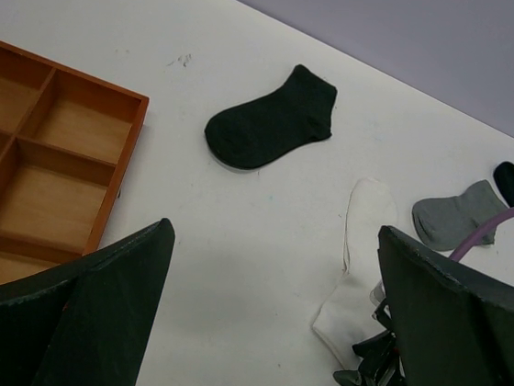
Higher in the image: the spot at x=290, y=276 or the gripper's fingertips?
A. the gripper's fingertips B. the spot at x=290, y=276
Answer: A
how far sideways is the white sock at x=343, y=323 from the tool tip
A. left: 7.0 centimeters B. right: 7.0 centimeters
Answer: B
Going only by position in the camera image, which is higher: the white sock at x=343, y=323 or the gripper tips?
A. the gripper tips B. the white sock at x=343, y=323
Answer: A
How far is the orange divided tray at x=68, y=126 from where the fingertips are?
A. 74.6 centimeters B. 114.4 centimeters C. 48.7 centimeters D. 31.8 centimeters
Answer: D
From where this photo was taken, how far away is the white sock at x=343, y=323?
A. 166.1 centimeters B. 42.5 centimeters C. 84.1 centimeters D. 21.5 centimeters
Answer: B
